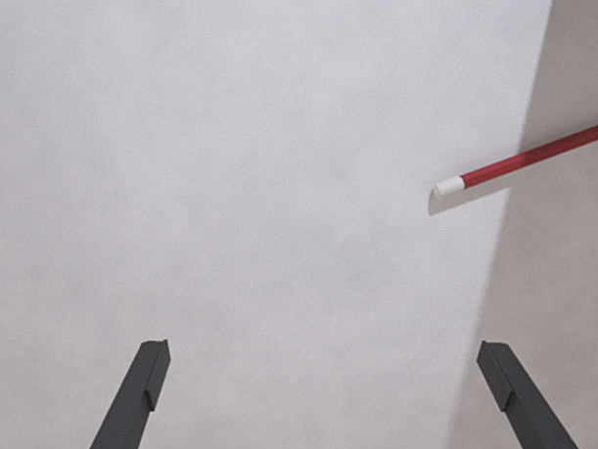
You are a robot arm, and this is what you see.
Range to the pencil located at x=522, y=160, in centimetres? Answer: Around 22 cm.
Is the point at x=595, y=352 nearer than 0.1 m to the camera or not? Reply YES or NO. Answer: NO
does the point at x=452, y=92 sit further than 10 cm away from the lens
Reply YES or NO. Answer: YES
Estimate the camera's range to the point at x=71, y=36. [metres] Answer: I'd estimate 0.18 m.
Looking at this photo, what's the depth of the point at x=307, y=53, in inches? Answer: The depth is 8 in.
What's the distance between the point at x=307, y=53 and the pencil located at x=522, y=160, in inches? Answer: It comes to 5 in.
